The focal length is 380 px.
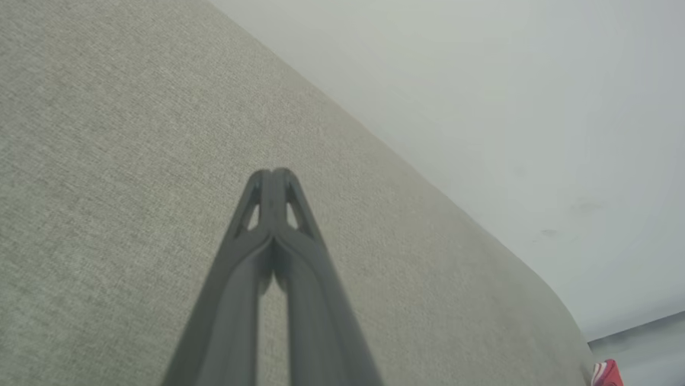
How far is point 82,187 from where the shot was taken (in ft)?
0.556

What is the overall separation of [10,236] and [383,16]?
1.932 feet

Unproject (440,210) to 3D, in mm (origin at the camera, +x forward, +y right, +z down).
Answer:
(486, 120, 20)

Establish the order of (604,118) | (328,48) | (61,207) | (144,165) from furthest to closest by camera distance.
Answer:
(604,118), (328,48), (144,165), (61,207)

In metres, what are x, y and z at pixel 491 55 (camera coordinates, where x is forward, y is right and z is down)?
(0.640, 0.250, -0.231)

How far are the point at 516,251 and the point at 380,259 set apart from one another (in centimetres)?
74.3

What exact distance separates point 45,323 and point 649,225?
1.087m

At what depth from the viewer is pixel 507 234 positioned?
36.47 inches

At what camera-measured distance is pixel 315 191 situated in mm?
305

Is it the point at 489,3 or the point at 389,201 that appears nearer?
the point at 389,201

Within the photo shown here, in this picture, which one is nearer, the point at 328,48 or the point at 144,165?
the point at 144,165

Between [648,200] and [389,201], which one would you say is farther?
[648,200]

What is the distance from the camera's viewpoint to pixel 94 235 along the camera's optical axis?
16.4cm

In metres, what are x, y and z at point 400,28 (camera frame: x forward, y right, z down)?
(0.610, 0.097, -0.272)

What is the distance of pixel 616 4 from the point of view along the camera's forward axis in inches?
22.98

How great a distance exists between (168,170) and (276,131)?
12.1 centimetres

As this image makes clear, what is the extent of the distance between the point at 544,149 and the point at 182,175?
73.4 cm

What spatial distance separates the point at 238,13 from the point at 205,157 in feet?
1.500

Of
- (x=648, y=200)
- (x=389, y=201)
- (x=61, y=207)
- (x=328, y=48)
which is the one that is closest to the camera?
(x=61, y=207)

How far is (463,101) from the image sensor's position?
0.699 meters

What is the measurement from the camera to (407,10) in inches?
23.22

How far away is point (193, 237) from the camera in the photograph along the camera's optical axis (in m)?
0.204

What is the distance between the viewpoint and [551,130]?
73.6cm
